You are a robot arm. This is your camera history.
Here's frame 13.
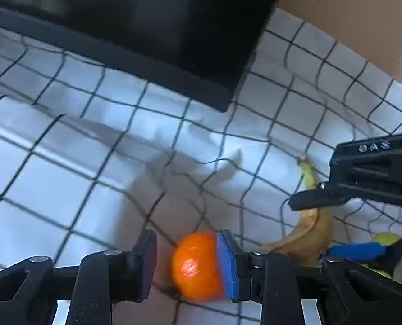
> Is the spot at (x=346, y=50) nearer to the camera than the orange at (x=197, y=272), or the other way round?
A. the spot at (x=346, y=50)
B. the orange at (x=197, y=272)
B. the orange at (x=197, y=272)
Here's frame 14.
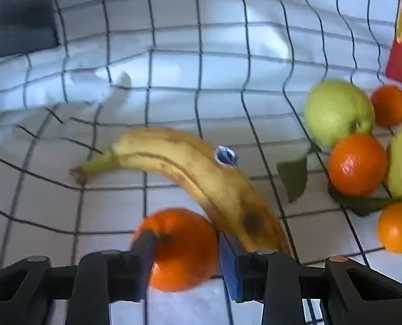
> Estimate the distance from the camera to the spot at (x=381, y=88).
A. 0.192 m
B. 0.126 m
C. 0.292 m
C. 0.292 m
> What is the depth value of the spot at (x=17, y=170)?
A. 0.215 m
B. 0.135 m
A. 0.215 m
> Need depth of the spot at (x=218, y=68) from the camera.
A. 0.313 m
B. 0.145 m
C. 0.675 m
A. 0.313 m
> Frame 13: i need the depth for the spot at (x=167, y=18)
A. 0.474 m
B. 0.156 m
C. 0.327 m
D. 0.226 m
D. 0.226 m
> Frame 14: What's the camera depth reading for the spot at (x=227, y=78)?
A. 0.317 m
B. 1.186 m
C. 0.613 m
A. 0.317 m
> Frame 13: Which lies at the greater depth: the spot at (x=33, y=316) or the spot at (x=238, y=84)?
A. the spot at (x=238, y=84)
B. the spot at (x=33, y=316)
A. the spot at (x=238, y=84)
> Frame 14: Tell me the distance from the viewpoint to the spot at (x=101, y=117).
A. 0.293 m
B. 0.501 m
A. 0.293 m
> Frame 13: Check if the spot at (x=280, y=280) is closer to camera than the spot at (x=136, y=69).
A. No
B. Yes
B. Yes
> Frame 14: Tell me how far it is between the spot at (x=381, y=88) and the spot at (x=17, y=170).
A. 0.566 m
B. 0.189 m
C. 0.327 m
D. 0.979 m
C. 0.327 m
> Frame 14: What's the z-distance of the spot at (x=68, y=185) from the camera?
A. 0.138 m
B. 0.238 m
B. 0.238 m
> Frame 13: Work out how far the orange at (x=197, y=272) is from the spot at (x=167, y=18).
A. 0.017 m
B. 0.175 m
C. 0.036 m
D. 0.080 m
B. 0.175 m
